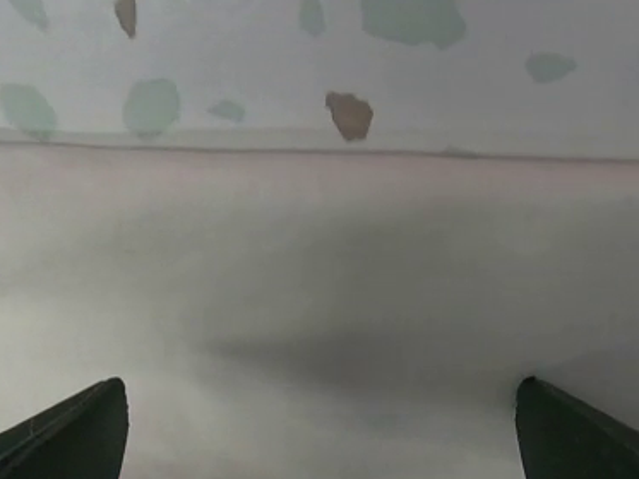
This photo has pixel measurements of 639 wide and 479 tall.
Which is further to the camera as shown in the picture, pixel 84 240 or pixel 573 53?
pixel 84 240

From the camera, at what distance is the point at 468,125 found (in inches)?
5.28

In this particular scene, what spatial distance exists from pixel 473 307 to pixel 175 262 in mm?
70

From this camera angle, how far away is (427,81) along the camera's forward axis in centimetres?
13.4

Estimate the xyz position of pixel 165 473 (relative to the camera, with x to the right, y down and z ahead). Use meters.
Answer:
(-0.044, 0.066, 0.185)

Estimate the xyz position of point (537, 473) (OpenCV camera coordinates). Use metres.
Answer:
(0.044, 0.047, 0.131)

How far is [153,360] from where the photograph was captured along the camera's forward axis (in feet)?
0.566

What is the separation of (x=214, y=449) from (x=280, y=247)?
0.063m

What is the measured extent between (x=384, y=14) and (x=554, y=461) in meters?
0.090

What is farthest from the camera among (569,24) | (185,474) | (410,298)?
(185,474)

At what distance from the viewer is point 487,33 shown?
128 mm

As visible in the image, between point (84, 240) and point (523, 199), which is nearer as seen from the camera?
point (523, 199)

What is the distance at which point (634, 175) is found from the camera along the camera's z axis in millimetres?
129

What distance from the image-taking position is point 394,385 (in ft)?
0.514

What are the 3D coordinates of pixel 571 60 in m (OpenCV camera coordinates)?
(0.046, -0.032, 0.126)

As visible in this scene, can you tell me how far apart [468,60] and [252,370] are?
0.087 m

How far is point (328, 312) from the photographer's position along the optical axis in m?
0.155

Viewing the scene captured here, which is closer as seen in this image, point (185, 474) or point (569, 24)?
point (569, 24)

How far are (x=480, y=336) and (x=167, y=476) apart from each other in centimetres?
9.9

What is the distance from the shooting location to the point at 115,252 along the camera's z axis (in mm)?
165

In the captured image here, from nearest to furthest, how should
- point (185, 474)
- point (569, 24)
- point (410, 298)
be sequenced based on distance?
point (569, 24), point (410, 298), point (185, 474)

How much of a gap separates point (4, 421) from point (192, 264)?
8.6cm

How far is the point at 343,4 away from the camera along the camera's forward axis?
13.3 centimetres
